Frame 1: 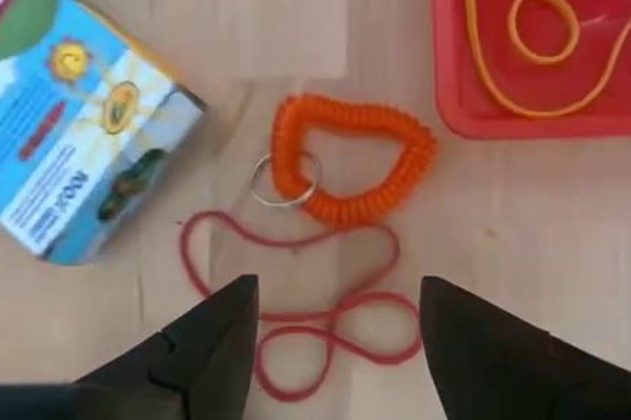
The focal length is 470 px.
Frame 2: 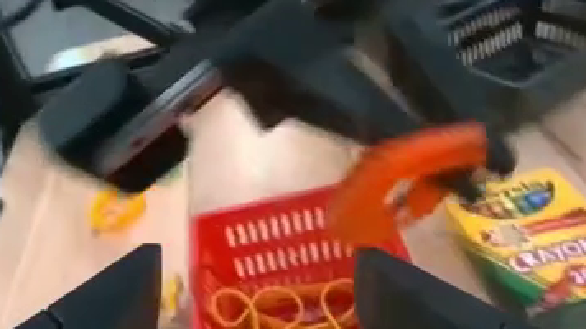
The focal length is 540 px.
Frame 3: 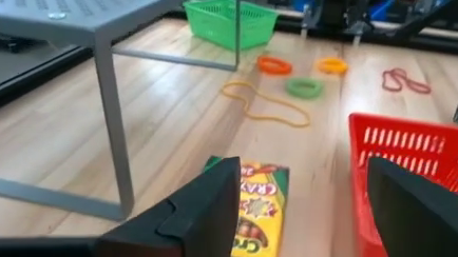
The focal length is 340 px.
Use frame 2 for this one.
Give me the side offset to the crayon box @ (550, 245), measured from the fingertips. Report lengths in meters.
0.173 metres right

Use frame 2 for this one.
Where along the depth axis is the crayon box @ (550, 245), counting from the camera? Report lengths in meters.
Approximately 0.293 metres

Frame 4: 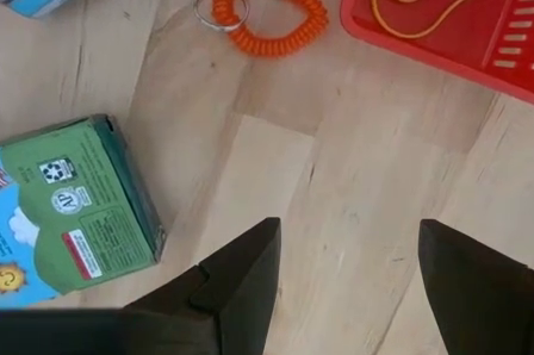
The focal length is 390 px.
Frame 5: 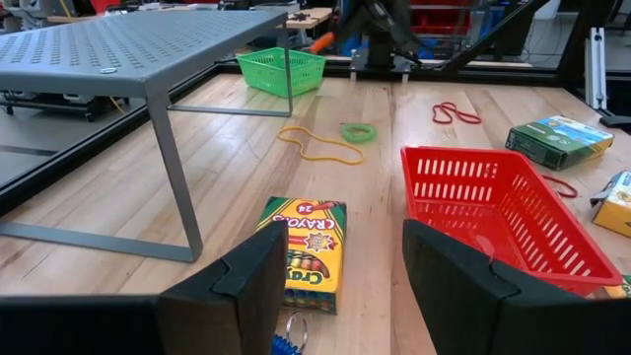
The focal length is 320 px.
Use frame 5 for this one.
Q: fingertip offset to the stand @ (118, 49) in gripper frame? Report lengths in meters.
0.169 metres left, then 0.067 metres up, then 0.173 metres forward

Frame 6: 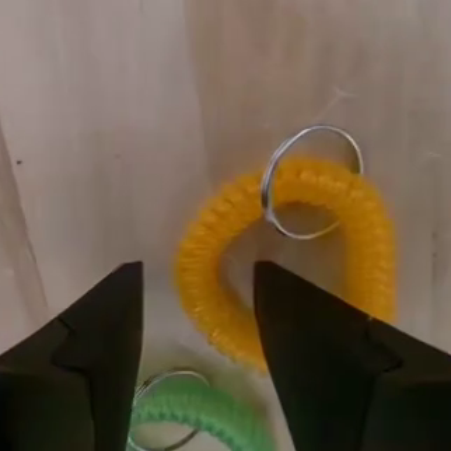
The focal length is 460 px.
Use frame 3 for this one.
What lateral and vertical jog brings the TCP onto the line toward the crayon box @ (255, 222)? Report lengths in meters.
0.024 metres left, then 0.100 metres down

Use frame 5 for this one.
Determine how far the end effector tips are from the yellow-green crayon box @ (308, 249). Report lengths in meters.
Approximately 0.140 metres

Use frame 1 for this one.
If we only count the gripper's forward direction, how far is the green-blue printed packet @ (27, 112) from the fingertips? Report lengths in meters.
Approximately 0.055 metres

